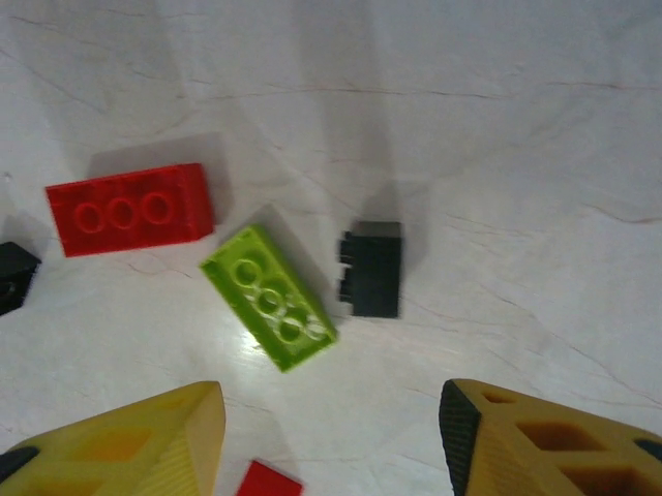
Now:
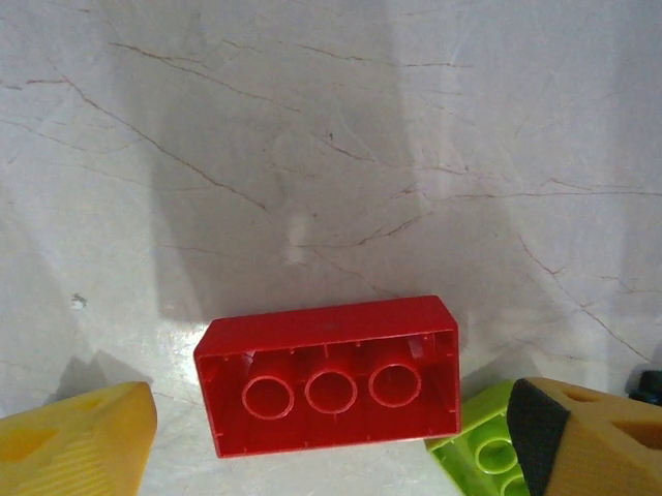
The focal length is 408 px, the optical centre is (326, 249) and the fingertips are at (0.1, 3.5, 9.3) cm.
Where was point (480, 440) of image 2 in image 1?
[231, 261]
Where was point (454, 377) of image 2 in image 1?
[186, 202]
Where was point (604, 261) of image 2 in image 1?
[312, 138]
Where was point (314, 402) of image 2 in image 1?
[113, 221]
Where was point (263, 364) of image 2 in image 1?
[86, 198]
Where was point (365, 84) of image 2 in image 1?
[146, 30]
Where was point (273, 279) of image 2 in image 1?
[112, 158]
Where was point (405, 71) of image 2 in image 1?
[167, 20]
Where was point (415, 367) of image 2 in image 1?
[166, 196]
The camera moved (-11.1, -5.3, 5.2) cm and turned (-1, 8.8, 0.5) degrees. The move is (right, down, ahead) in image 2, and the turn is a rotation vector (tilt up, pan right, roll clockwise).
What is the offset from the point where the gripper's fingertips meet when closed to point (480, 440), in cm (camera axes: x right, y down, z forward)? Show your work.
Match in image 1: (231, 261)
Lens distortion: small
Corrected for the turn = (231, 261) rotated by (1, -8.8, -0.5) degrees = (162, 255)
Shift in x = 162 − 480 = -318 px
Pixels from centre = 162 − 326 = -164 px
Depth = (focal length × move right − pixels from centre × move ahead) / shift = (408 × (-11.1) − (-164) × 5.2) / (-318) = (-4528.8 − (-852.8)) / (-318) = -3676 / (-318) = 11.6 cm
Right of the camera = (x − centre x) × depth / focal length = (480 − 326) × 11.6 / 408 = 4.4 cm
Down from the camera = (y − centre y) × depth / focal length = (440 − 249) × 11.6 / 408 = 5.4 cm
From the fingertips = (right, down, depth) − fingertips = (4.4, 5.4, 11.6) − (0.1, 3.5, 9.3) = (4.3, 1.9, 2.3) cm
Between the fingers? no
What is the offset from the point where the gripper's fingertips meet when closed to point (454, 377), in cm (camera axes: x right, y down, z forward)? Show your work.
Match in image 1: (186, 202)
Lens distortion: small
Corrected for the turn = (186, 202) rotated by (1, -8.8, -0.5) degrees = (111, 193)
Shift in x = 111 − 454 = -343 px
Pixels from centre = 111 − 326 = -215 px
Depth = (focal length × move right − pixels from centre × move ahead) / shift = (408 × (-11.1) − (-215) × 5.2) / (-343) = (-4528.8 − (-1118)) / (-343) = -3410.8 / (-343) = 9.9 cm
Right of the camera = (x − centre x) × depth / focal length = (454 − 326) × 9.9 / 408 = 3.1 cm
Down from the camera = (y − centre y) × depth / focal length = (377 − 249) × 9.9 / 408 = 3.1 cm
From the fingertips = (right, down, depth) − fingertips = (3.1, 3.1, 9.9) − (0.1, 3.5, 9.3) = (3.0, -0.4, 0.6) cm
Between the fingers? maybe
